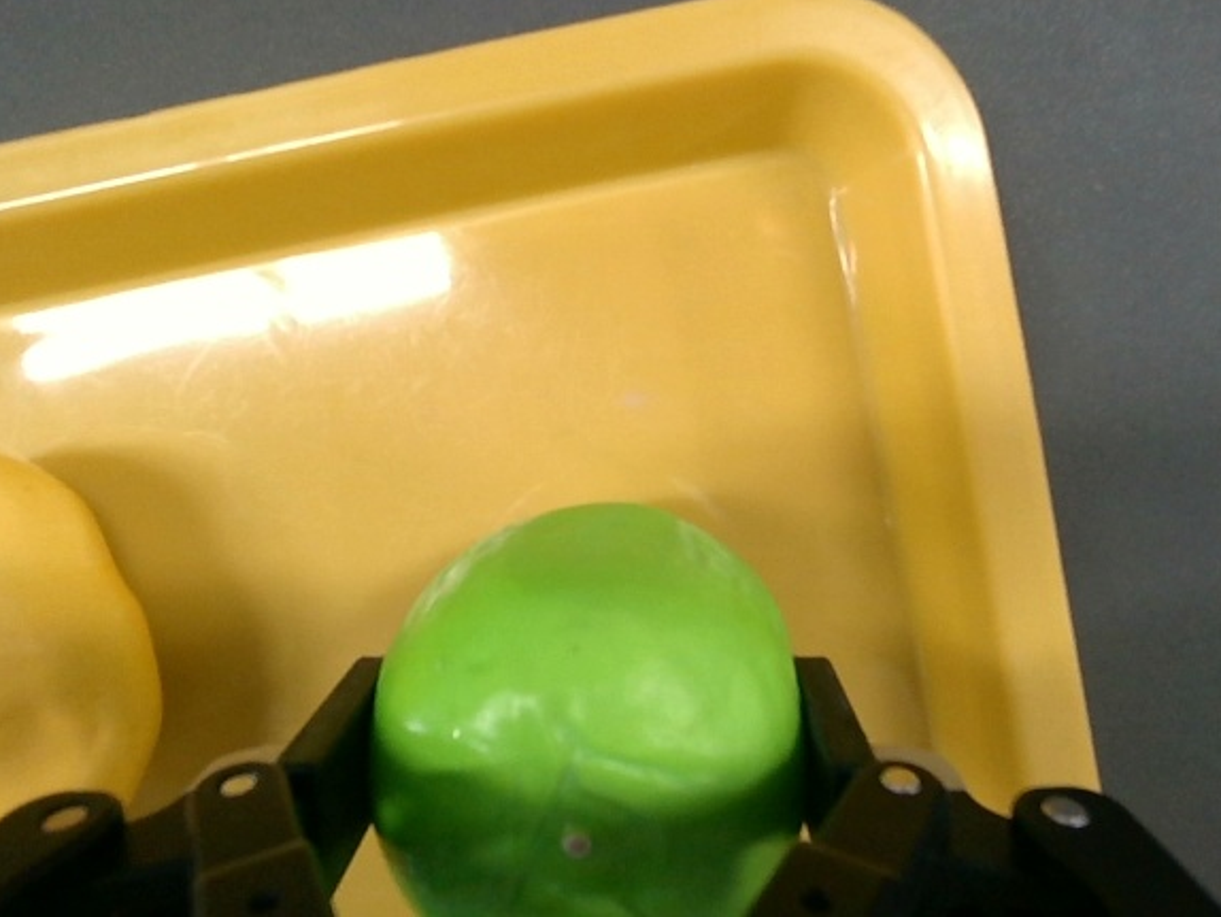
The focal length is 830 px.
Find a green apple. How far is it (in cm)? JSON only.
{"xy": [590, 698], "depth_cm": 12.1}
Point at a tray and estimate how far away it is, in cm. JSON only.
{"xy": [324, 330], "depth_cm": 18.6}
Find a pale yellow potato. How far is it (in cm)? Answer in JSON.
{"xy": [52, 667], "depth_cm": 13.2}
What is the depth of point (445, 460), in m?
0.187
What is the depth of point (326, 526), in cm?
18.7
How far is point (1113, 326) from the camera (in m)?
0.189
